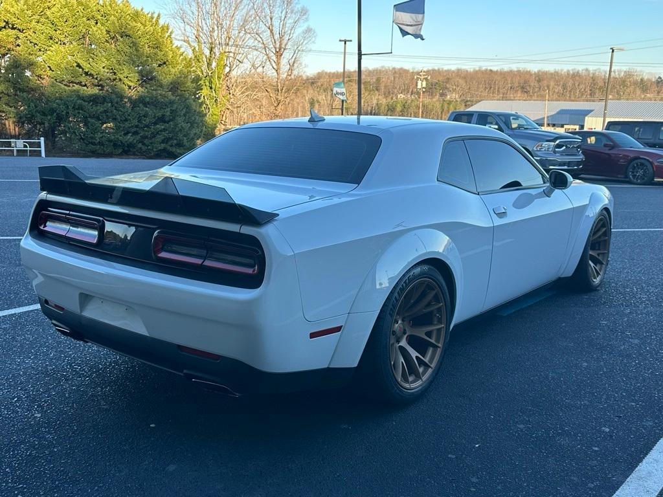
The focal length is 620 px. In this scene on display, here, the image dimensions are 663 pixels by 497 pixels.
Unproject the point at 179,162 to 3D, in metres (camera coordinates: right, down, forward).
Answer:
(-0.97, -0.55, 3.94)

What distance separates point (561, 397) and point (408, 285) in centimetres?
114

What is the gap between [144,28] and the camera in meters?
25.3

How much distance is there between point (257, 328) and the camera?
236 centimetres

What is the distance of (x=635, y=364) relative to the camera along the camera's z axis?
381 cm

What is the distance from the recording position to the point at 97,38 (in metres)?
24.5

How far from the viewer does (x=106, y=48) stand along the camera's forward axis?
81.3ft

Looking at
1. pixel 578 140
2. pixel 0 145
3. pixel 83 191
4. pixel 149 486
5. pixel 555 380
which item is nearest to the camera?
pixel 149 486

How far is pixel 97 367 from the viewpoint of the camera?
3.56 m

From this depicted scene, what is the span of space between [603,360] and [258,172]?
242cm

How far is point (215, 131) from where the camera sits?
34750 mm

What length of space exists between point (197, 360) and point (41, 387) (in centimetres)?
125

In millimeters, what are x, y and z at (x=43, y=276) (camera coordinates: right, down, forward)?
(-1403, 134, 3012)

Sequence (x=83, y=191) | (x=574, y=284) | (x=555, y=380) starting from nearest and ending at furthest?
1. (x=83, y=191)
2. (x=555, y=380)
3. (x=574, y=284)

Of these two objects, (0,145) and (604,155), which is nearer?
(604,155)

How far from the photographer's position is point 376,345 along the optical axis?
111 inches

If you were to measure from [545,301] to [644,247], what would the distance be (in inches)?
125

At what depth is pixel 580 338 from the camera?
4262 mm

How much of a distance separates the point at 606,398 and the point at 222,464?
2071 millimetres

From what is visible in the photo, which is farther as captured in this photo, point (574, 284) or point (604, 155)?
point (604, 155)

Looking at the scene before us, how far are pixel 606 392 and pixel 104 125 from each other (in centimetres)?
2394

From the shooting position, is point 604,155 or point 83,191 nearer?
point 83,191

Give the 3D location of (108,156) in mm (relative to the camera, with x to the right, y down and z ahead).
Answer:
(-8816, -3621, 24422)
